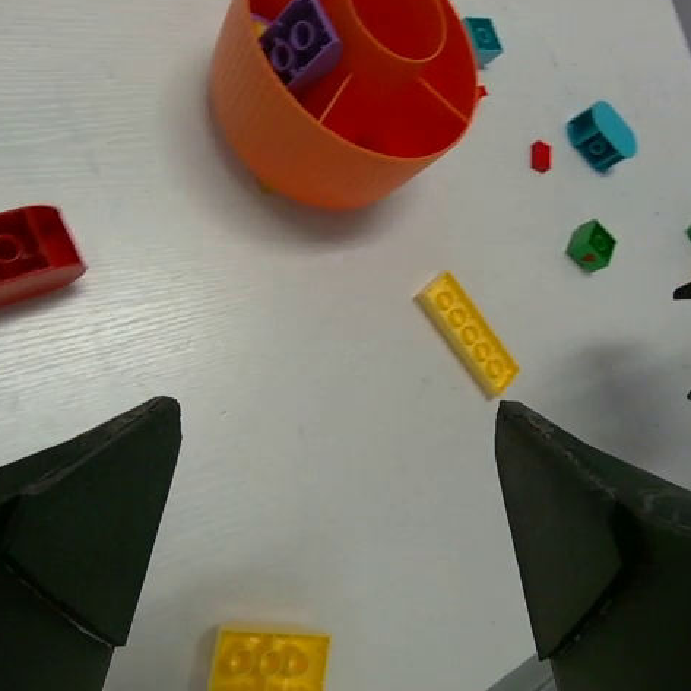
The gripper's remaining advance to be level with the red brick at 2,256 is 111 millimetres.
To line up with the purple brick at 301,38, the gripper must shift left.
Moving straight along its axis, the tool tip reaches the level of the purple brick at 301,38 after 226 millimetres.
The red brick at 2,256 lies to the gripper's left.
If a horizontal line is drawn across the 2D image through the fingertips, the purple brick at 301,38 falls above it.
